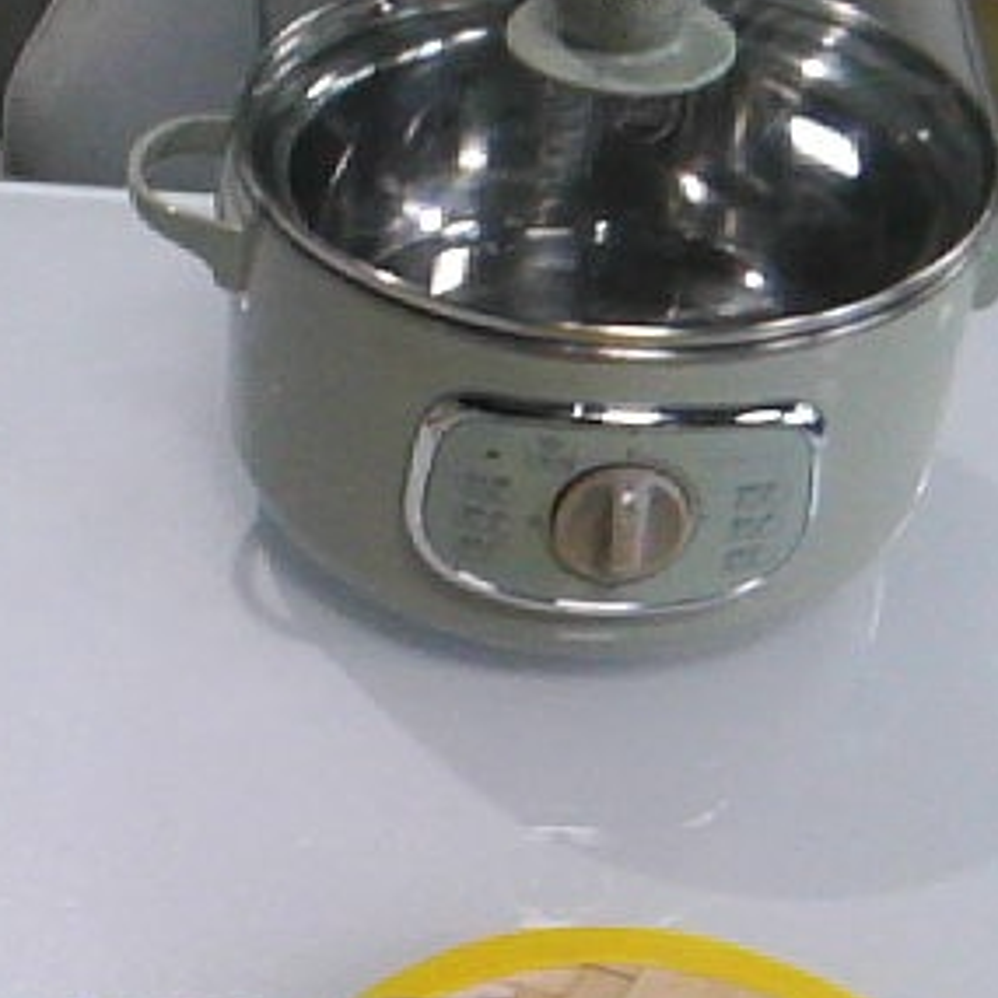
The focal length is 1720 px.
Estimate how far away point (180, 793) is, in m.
0.54
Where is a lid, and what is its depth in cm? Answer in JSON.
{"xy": [565, 106], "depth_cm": 52.1}
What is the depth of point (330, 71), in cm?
56.8
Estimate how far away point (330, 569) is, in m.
0.58
